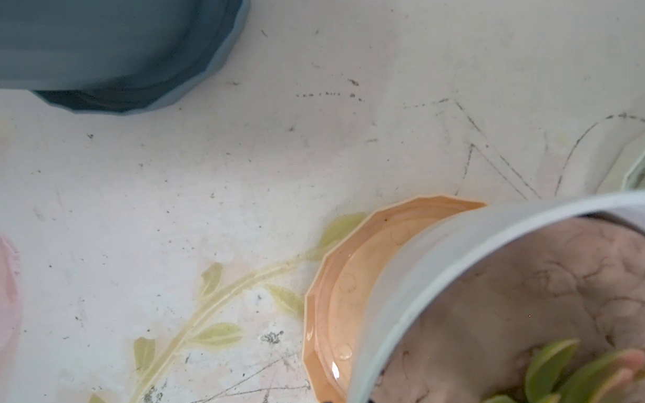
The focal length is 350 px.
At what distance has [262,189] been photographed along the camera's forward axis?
0.190 metres

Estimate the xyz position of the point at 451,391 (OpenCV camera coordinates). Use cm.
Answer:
(3.6, 5.0, 9.5)

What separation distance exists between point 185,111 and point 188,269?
0.256ft

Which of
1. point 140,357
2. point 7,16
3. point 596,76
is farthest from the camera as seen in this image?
point 140,357

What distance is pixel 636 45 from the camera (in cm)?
17.6

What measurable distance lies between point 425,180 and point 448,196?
0.015 metres

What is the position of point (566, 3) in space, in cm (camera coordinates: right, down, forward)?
(12.4, -9.3, 17.5)

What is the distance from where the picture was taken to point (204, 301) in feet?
0.648

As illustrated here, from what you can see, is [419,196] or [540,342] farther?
[419,196]

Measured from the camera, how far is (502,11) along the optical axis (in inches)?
6.97

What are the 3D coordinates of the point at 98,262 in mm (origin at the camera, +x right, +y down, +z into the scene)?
(-120, 31, 197)

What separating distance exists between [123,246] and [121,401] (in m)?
0.086

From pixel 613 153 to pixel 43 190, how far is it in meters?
0.301

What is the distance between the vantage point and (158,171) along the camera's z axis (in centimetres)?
19.1

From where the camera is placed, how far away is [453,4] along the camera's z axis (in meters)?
0.178

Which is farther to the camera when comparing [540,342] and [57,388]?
[57,388]

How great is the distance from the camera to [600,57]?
0.177m

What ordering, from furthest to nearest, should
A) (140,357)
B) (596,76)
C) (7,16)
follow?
(140,357), (596,76), (7,16)

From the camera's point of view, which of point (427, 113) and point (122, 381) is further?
point (122, 381)

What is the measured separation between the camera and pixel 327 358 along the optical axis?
7.75 inches

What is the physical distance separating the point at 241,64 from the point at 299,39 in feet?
0.103

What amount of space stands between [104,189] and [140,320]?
6.9 cm

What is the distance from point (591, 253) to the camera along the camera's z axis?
96 mm
